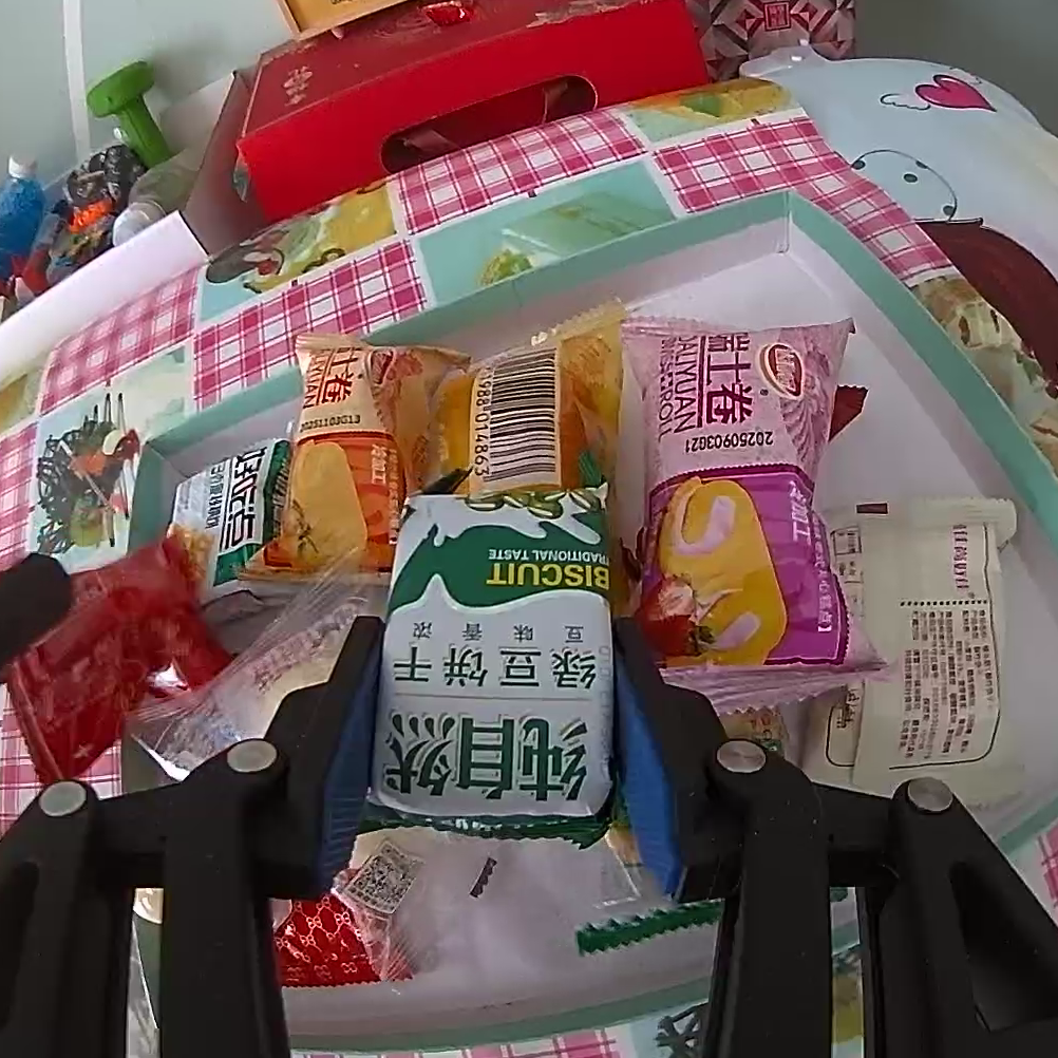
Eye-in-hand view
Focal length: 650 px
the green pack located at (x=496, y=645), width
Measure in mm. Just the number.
38
